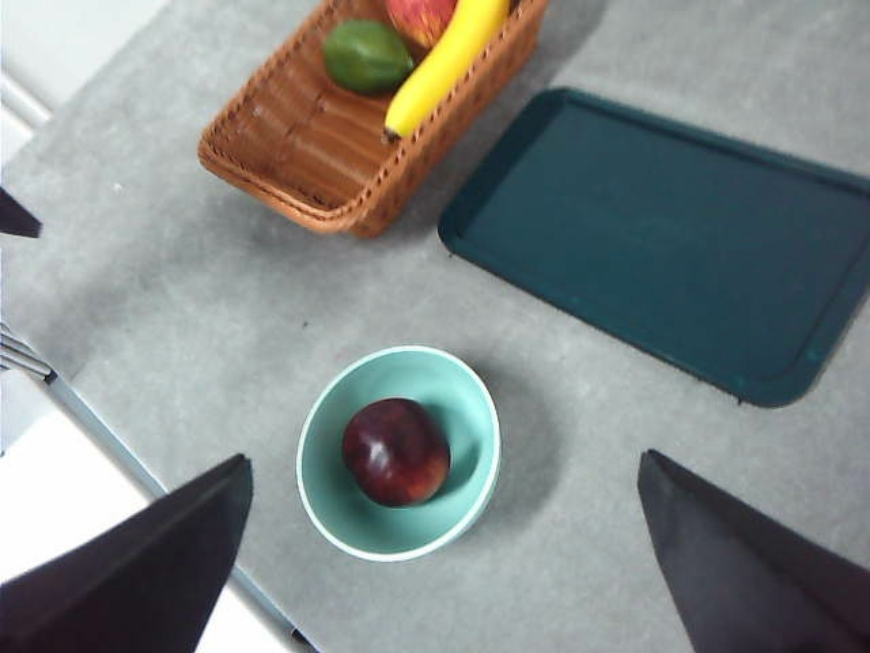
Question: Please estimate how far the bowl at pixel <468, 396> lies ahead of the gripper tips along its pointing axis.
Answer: 9.0 inches

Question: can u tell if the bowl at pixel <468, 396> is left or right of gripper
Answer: right

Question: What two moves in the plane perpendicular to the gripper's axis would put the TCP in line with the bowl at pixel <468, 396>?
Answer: 0.5 inches right and 4.1 inches down

